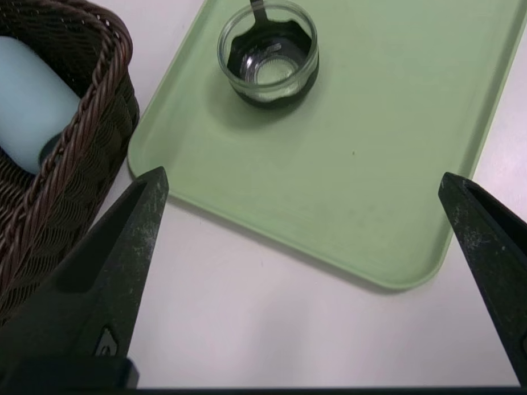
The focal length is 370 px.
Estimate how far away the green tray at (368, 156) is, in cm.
31.5
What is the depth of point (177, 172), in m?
0.317
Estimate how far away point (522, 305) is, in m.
0.082
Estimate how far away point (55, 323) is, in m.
0.066
